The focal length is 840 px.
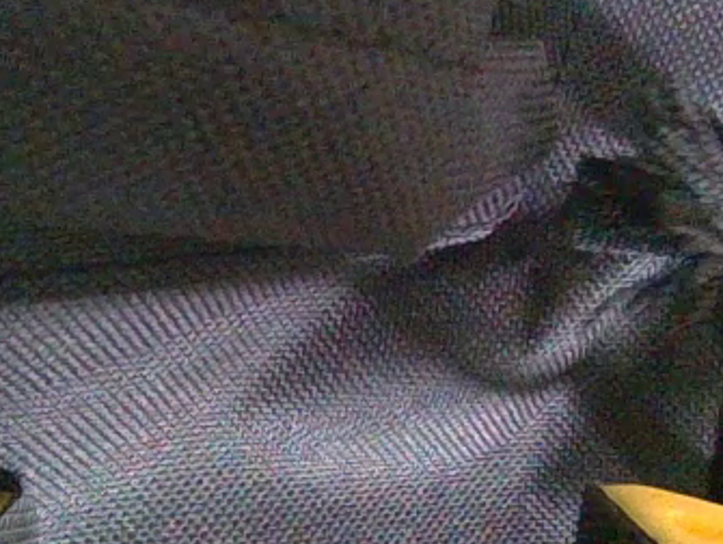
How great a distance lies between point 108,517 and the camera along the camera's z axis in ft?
0.302

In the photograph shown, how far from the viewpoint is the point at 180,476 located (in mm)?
95

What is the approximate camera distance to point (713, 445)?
124 mm

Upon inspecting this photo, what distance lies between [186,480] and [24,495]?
18 mm

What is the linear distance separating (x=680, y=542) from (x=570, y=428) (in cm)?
4.0

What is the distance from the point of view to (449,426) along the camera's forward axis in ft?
0.353

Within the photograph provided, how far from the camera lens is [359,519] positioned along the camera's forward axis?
0.354ft

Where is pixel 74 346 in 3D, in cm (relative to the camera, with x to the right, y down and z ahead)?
(-2.8, 0.7, 8.0)

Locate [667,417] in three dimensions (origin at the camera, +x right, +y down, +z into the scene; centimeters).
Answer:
(4.3, 2.0, 12.3)

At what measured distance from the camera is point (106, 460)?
89 mm

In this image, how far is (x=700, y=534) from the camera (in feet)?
0.263

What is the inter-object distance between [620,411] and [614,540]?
3.6cm

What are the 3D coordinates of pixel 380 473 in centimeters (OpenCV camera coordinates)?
(0.2, 2.5, 10.6)

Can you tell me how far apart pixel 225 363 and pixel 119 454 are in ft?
0.048

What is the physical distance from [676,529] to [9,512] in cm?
6.5

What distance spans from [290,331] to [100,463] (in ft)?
0.081

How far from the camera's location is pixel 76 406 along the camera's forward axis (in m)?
0.084

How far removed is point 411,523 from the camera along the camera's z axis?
0.111m
